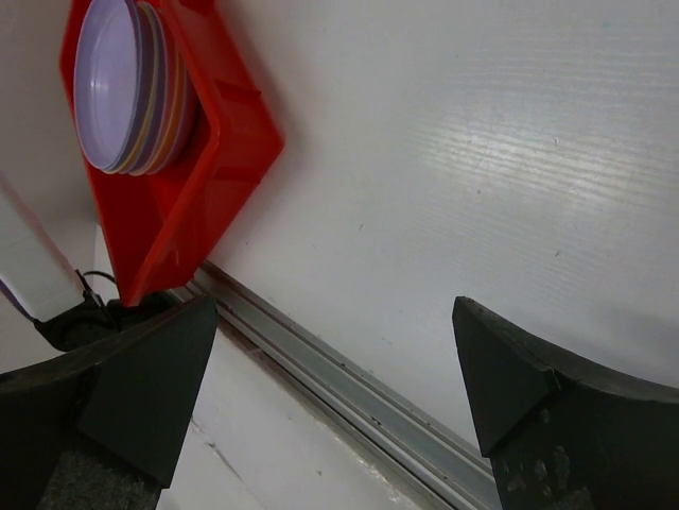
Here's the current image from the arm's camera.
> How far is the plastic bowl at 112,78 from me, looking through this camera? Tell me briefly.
The camera is separated from the plastic bowl at 112,78 by 0.490 m.
